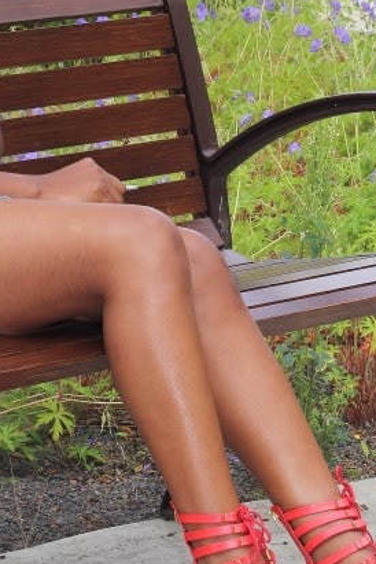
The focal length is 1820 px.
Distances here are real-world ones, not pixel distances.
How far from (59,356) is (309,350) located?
1.07 m

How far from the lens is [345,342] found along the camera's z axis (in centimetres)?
416

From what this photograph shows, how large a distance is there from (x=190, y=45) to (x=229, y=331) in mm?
1082

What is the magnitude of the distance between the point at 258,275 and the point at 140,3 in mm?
671

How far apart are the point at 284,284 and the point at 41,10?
2.48 ft

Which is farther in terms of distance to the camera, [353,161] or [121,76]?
[353,161]

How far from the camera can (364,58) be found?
5.84 m

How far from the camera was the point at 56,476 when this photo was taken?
3.63 metres

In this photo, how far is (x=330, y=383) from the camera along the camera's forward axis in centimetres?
400

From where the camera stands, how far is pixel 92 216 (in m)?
2.61

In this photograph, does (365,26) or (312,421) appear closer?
(312,421)

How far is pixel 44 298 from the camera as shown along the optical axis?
2649 mm

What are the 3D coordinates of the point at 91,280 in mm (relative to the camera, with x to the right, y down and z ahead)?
(-137, -2, 2578)

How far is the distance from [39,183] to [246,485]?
972mm

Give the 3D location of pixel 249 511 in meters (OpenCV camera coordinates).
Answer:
(0.08, 0.31, 2.52)

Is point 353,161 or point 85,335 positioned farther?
point 353,161

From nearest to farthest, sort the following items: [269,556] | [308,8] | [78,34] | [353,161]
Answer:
[269,556]
[78,34]
[353,161]
[308,8]

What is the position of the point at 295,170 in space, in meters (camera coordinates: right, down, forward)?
(0.30, -0.31, 5.13)

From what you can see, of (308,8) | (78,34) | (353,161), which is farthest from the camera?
(308,8)

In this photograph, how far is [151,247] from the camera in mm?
2546

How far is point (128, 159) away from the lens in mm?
3537

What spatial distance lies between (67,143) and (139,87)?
0.20m

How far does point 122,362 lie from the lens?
8.32ft
